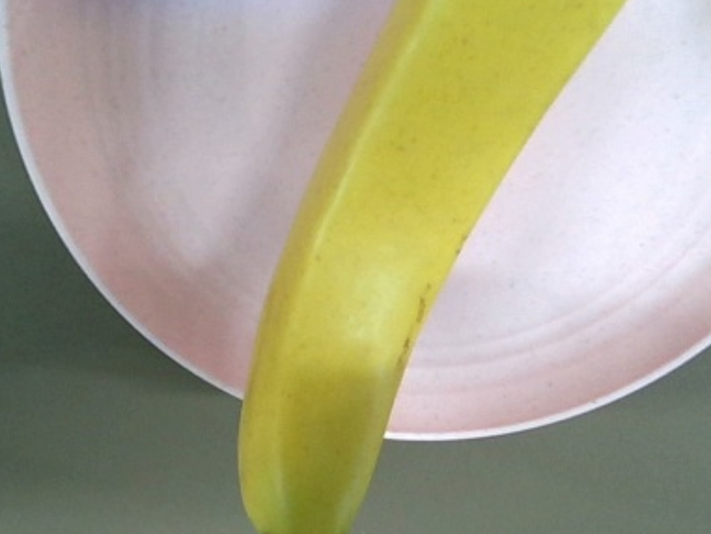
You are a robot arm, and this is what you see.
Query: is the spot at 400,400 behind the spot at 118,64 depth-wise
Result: yep
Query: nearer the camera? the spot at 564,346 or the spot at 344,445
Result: the spot at 344,445
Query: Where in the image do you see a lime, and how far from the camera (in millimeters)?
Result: can't see any lime
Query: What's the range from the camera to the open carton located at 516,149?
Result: open carton not visible
